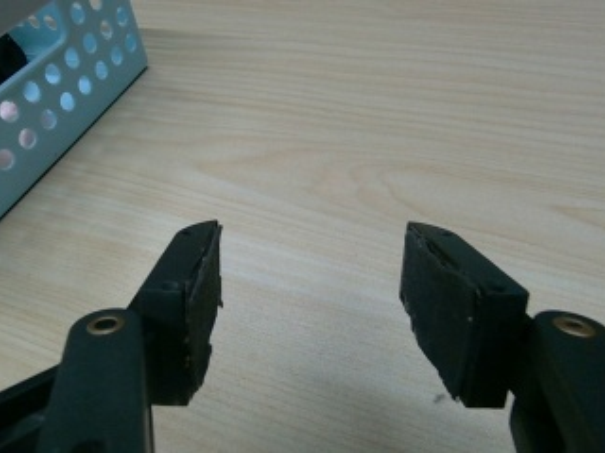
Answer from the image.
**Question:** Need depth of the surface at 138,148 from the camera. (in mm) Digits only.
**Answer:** 213

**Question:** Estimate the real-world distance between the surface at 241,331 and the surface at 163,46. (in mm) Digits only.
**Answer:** 225

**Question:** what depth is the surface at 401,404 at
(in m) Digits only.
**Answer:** 0.129

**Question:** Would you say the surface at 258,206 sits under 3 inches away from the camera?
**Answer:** No.

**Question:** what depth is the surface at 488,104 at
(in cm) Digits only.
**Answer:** 22.0

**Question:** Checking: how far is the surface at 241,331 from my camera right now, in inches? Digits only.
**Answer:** 5.8

